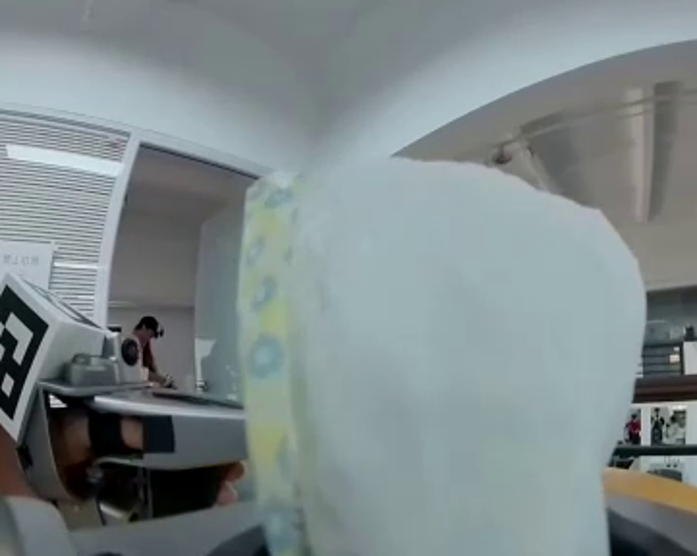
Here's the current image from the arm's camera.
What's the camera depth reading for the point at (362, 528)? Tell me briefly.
From the lens, the point at (362, 528) is about 4 cm away.
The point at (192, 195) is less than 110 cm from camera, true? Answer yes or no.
No
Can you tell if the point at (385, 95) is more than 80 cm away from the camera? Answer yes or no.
Yes
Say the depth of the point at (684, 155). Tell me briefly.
Looking through the camera, the point at (684, 155) is about 202 cm away.
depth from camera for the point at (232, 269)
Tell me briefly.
The point at (232, 269) has a depth from the camera of 209 cm.
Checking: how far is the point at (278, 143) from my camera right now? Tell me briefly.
The camera is separated from the point at (278, 143) by 211 cm.
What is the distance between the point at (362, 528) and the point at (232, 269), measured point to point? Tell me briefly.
A string stretched from the point at (362, 528) to the point at (232, 269) would measure 219 cm.
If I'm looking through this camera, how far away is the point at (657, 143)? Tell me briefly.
The point at (657, 143) sits 213 cm from the camera.
